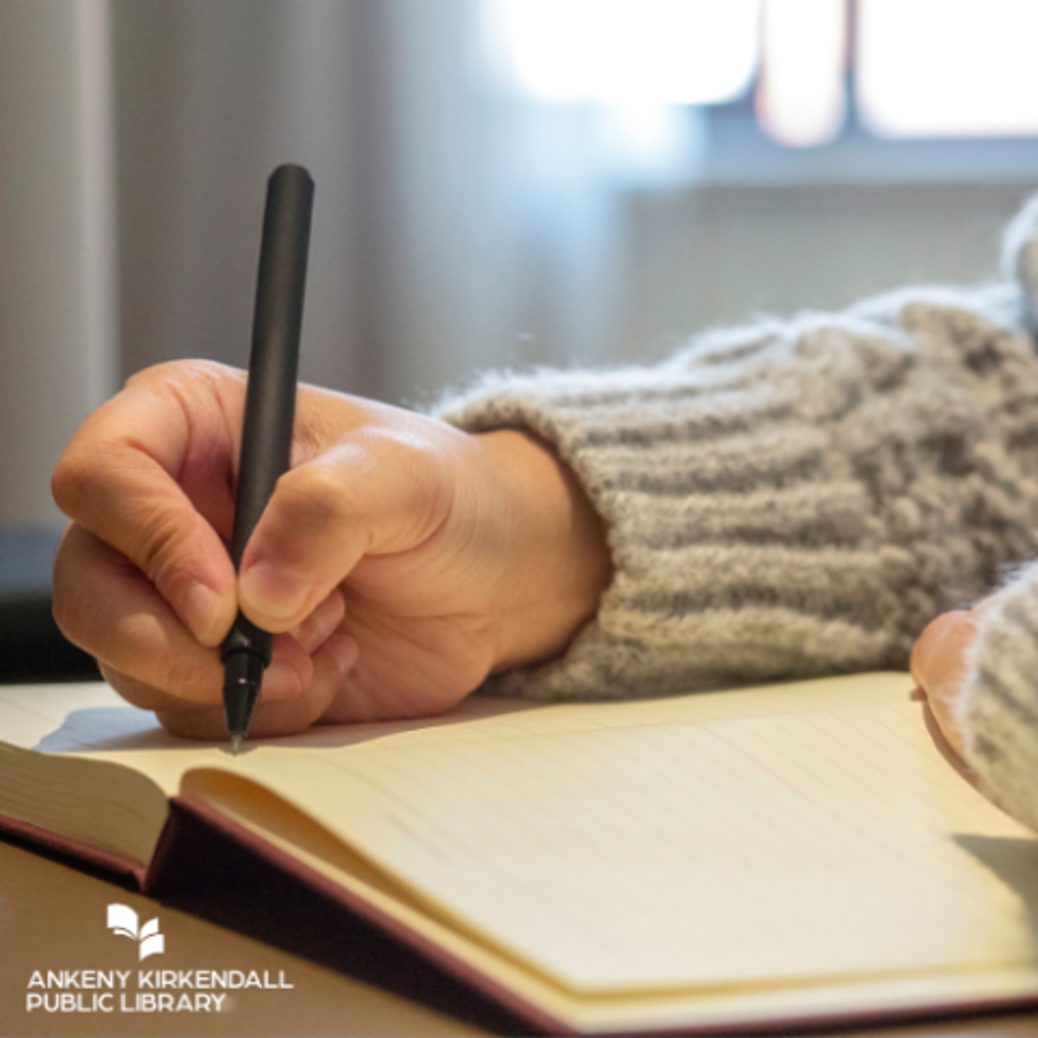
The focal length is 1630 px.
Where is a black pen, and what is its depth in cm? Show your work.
Position in the image: (269, 414)
Endpoints: (234, 751), (295, 167)
Size in the image = √((295 − 234)² + (751 − 167)²) = 587 px
True size ≈ 13.4 cm
Distance = focal length × true size ÷ size in the image = 1630 × 13.4 ÷ 587 = 37.2 cm
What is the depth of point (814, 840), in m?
0.289
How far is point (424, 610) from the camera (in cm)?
39.4
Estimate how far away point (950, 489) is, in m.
0.440
